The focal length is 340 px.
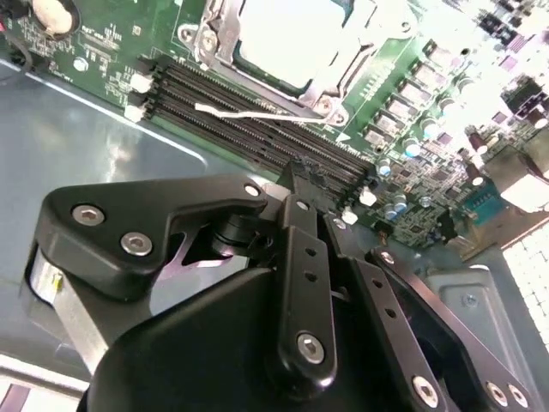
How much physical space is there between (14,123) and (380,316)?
196 mm

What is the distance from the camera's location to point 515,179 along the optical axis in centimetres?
17.6

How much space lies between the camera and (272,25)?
161mm

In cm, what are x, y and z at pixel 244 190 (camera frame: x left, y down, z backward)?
(0.9, -0.4, -11.0)

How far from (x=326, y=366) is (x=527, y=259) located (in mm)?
175

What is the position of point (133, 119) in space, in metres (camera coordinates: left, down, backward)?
(0.081, -0.049, -0.196)

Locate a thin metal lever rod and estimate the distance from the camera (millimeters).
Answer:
(250,112), 200 millimeters

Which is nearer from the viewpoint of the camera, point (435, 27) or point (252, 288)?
point (252, 288)

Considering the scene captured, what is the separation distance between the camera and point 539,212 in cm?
18.4

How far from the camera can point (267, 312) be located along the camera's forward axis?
0.243 feet

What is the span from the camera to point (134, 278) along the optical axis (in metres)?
0.067

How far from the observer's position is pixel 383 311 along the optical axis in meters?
0.081

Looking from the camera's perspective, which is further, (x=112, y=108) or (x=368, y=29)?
(x=112, y=108)

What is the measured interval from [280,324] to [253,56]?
145 mm

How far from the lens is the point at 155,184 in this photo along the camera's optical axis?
0.300 feet

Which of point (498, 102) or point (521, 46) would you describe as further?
point (498, 102)

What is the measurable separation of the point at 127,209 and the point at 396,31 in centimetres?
14.9

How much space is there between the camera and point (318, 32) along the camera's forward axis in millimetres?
160

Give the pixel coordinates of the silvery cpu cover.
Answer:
(216,36)
